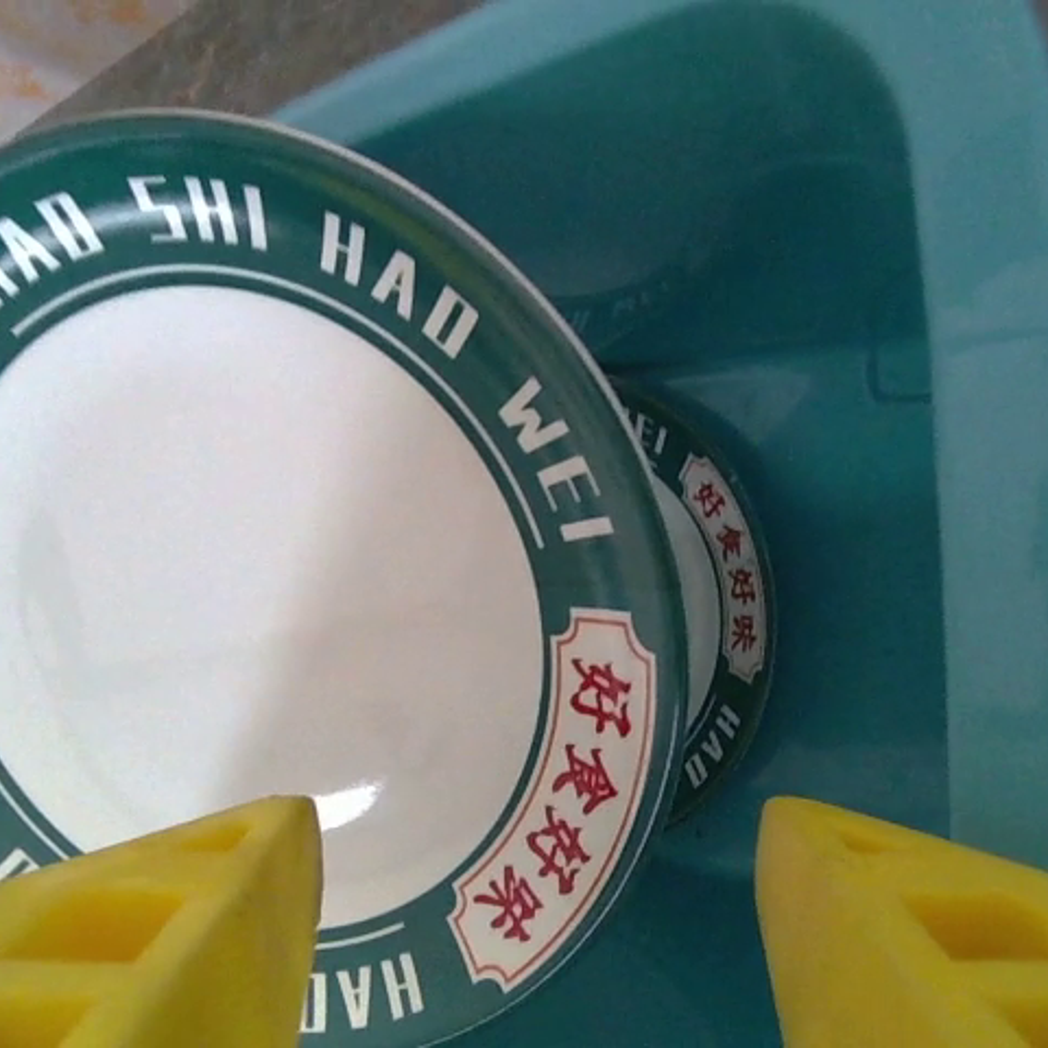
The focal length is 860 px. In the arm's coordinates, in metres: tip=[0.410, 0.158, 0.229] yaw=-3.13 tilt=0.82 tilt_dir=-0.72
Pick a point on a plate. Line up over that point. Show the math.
Plate: pixel (717, 536)
Where the gripper would land: (974, 661)
Offset right in the picture ≈ -0.077 m
Offset up in the picture ≈ 0.040 m
Picture right, in the arm's axes = (cos(yaw), sin(yaw)) = (cos(-3.13), sin(-3.13)) = (-1.000, -0.012)
Picture up, in the arm's axes = (-sin(yaw), cos(yaw)) = (0.012, -1.000)
Move = offset right × picture right + offset up × picture up = -0.077 × (-1.000, -0.012) + 0.040 × (0.012, -1.000) = (0.077, -0.039) m
New position = tip + move = (0.410, 0.158) + (0.077, -0.039) = (0.487, 0.119) m
Distance to move = √(0.077² + (-0.039)²) = 0.086 m
Lined up already (within 0.02 m)? 0.086 ≥ 0.02, so no
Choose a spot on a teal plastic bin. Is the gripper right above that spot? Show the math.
Teal plastic bin: pixel (795, 212)
Where the gripper would land: (974, 661)
Offset right in the picture ≈ -0.007 m
Offset up in the picture ≈ 0.103 m
Picture right, in the arm's axes = (cos(yaw), sin(yaw)) = (cos(-3.13), sin(-3.13)) = (-1.000, -0.012)
Picture up, in the arm's axes = (-sin(yaw), cos(yaw)) = (0.012, -1.000)
Move = offset right × picture right + offset up × picture up = -0.007 × (-1.000, -0.012) + 0.103 × (0.012, -1.000) = (0.008, -0.103) m
New position = tip + move = (0.410, 0.158) + (0.008, -0.103) = (0.418, 0.055) m
Distance to move = √(0.008² + (-0.103)²) = 0.103 m
Lined up (within 0.02 m)? 0.103 ≥ 0.02, so no
